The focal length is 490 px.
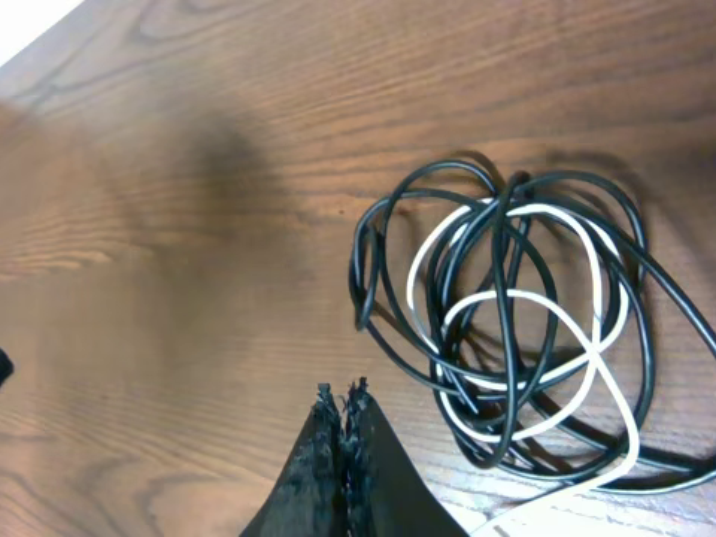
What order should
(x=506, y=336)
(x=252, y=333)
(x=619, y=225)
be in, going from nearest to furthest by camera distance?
(x=506, y=336) → (x=619, y=225) → (x=252, y=333)

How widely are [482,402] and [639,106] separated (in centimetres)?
16.0

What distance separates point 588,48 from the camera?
251 millimetres

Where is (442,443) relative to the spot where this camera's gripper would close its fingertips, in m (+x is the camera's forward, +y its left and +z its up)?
(0.172, -0.052, -0.061)

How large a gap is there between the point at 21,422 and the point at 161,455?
0.264 metres

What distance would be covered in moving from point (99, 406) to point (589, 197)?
0.448m

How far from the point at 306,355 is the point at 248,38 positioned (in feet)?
0.873

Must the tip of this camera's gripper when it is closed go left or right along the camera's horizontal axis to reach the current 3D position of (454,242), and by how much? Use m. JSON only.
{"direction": "right", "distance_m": 0.056}

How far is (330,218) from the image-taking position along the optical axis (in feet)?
1.066

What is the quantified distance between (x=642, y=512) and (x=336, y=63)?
0.311 meters

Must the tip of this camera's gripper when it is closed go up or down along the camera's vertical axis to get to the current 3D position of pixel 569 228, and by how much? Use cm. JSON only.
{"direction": "up", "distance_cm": 5.3}

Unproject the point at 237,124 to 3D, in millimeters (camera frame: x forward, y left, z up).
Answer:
(388, 98, 117)

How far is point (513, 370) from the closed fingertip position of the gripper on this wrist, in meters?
0.136

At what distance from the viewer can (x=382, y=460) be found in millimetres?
72

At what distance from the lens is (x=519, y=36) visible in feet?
0.888

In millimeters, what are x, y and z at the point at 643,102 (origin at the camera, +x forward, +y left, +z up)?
(235, -134, 78)

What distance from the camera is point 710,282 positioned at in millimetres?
213

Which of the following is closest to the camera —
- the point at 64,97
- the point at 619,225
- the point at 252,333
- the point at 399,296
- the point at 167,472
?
the point at 619,225

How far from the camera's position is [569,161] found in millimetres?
249

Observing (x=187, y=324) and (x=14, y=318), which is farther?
(x=14, y=318)

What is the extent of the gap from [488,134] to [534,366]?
0.416 feet

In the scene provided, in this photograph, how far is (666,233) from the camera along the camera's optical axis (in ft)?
0.735

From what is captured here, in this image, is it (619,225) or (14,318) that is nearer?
(619,225)

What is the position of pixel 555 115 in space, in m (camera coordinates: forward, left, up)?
(0.256, -0.102, 0.079)

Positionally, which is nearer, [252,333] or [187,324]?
[252,333]

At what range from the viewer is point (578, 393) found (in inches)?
9.23

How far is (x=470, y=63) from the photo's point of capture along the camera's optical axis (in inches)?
11.20
